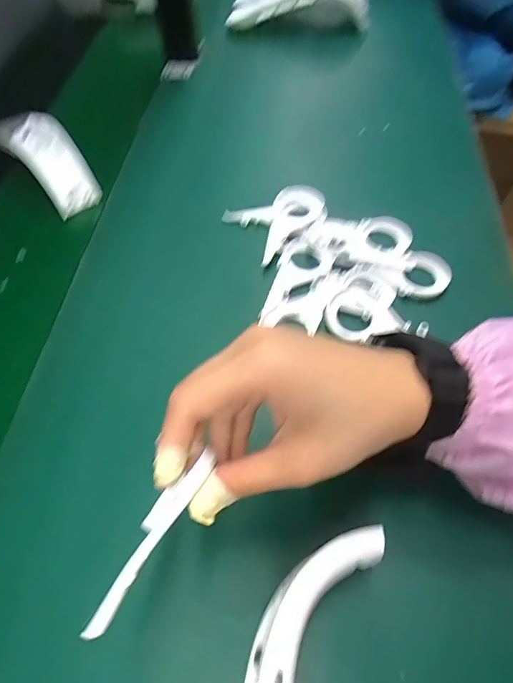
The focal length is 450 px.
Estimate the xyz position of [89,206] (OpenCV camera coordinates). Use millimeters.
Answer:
(-180, -145, 485)

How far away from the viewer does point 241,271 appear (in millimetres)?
404

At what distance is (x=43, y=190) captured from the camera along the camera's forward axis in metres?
0.46

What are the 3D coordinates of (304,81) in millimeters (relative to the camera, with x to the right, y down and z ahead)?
(73, -396, 704)

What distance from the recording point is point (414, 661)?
261mm

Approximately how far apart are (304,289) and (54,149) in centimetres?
30.8

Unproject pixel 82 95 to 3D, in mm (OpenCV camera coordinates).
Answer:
(-240, -339, 630)

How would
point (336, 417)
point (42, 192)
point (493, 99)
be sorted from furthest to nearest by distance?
point (493, 99), point (42, 192), point (336, 417)

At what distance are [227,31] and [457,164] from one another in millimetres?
412

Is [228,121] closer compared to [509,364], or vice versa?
[509,364]

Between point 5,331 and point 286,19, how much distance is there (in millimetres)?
645

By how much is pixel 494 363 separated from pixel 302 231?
237 millimetres

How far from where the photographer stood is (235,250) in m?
0.42

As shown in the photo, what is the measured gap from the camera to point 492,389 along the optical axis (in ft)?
0.74

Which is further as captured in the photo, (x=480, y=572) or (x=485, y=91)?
(x=485, y=91)

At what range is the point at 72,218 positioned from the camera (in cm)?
47.8

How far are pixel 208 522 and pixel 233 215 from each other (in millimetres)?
316

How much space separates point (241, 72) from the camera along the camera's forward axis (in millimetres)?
715

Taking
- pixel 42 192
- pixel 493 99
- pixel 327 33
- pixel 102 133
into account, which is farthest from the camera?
pixel 493 99

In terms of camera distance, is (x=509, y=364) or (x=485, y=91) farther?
(x=485, y=91)

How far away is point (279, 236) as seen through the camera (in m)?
0.42

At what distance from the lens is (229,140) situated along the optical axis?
28.47 inches
